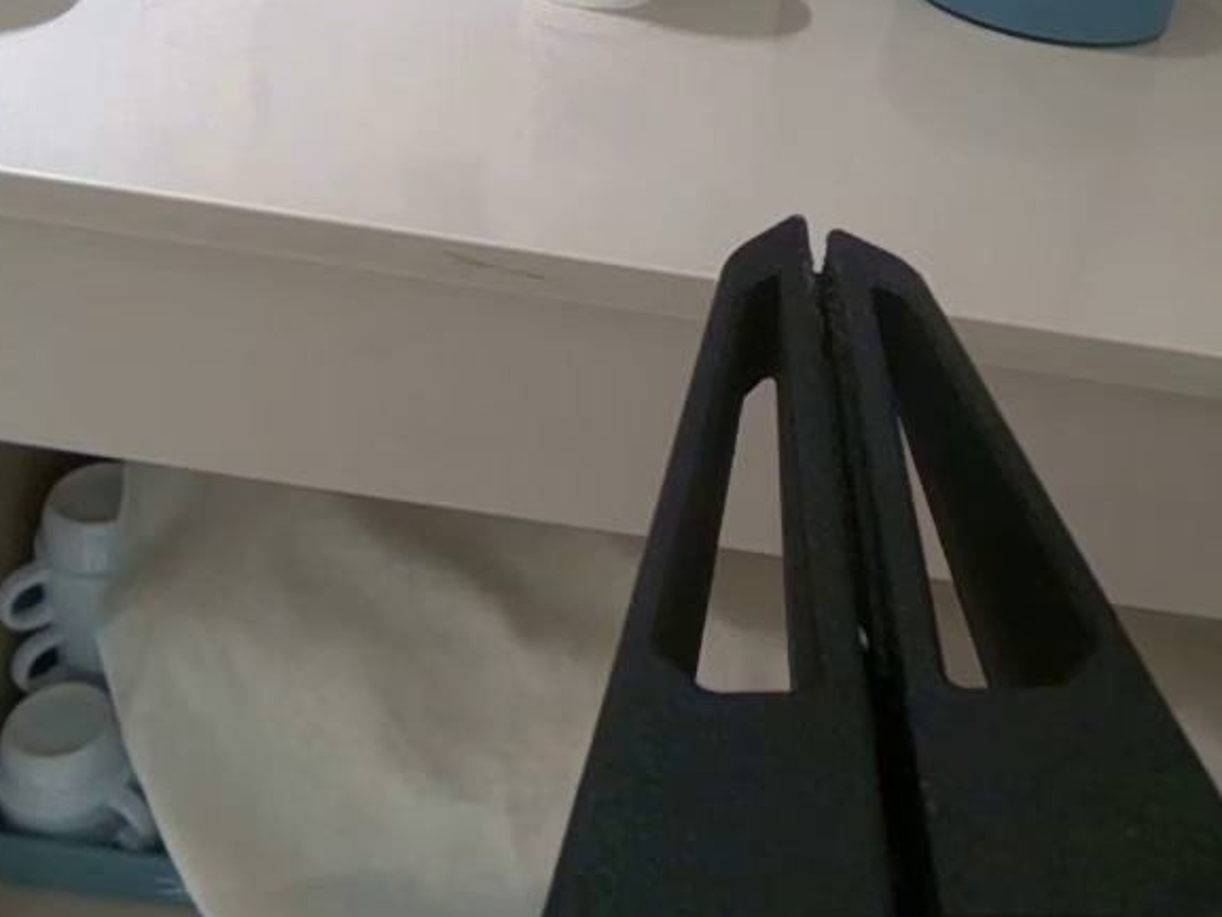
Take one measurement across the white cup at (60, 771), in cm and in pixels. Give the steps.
Physical size ≈ 7.9 cm
Endpoints: (32, 694), (85, 839)
Size in the image = sqrt((85 - 32)^2 + (839 - 694)^2) = 154 px
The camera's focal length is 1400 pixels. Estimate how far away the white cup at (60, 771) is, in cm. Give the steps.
Distance from the camera = focal length * physical size / size in the image = 1400 * 7.9 / 154 = 71.8 cm
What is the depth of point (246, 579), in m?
0.68
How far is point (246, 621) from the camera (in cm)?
67.1
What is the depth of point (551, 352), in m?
0.40
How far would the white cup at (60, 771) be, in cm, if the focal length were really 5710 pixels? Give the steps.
Distance from the camera = focal length * physical size / size in the image = 5710 * 7.9 / 154 = 292.9 cm
